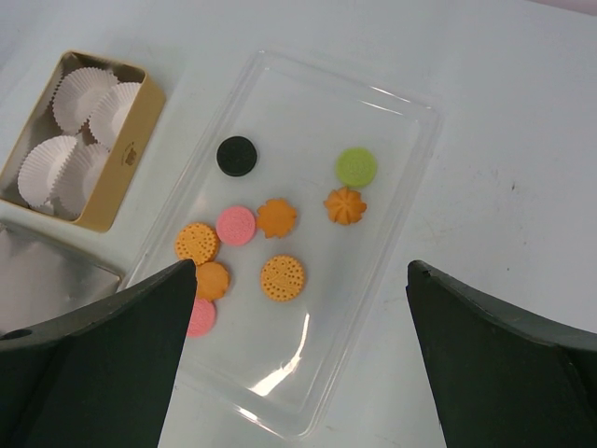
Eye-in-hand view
Q: If I slice the image with a vertical cut through the gripper, which piece, left or right, would not contain the black cookie?
[a] left
[b] right
A: b
Q: If the wrist camera were remounted upside down, on which side of the black cookie would the gripper show up in its photos, right or left?
[a] left
[b] right
A: a
